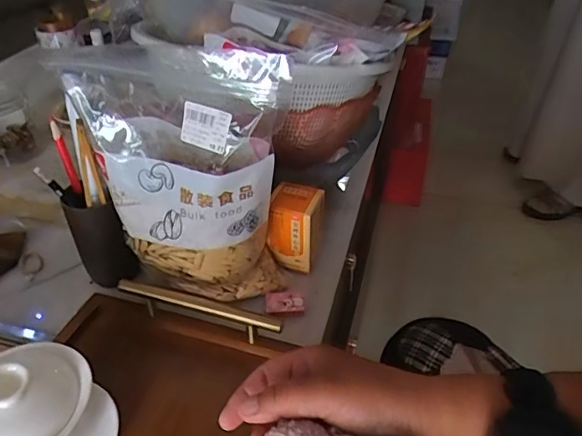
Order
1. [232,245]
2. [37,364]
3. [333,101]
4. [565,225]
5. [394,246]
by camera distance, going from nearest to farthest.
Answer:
[37,364], [232,245], [333,101], [394,246], [565,225]

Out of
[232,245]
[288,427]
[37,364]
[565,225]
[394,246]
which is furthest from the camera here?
[565,225]

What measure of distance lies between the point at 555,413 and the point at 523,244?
47.80 inches

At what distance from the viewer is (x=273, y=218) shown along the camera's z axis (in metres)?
0.480

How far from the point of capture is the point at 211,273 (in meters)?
0.436

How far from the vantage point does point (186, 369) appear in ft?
1.473

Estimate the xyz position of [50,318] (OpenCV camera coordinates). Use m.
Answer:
(-0.225, 0.094, 0.469)

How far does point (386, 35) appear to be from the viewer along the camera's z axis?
0.438 meters

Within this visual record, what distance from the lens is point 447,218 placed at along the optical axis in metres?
1.423

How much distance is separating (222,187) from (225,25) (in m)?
0.147

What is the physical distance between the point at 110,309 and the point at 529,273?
1288 mm

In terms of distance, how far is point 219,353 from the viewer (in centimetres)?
44.0

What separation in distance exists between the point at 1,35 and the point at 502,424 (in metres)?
1.670

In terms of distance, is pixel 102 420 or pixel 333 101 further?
pixel 333 101

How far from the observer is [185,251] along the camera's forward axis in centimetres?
42.2

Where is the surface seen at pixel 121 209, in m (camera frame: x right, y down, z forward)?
(-0.143, -0.007, 0.422)

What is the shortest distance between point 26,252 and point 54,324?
0.366ft

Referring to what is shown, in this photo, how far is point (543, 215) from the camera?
1465 millimetres

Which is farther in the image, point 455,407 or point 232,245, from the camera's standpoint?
point 232,245

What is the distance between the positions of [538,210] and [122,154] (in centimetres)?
136.9

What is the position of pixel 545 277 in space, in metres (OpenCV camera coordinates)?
(0.737, 0.173, 1.447)

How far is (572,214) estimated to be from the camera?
58.12 inches

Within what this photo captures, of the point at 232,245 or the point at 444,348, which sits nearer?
the point at 232,245
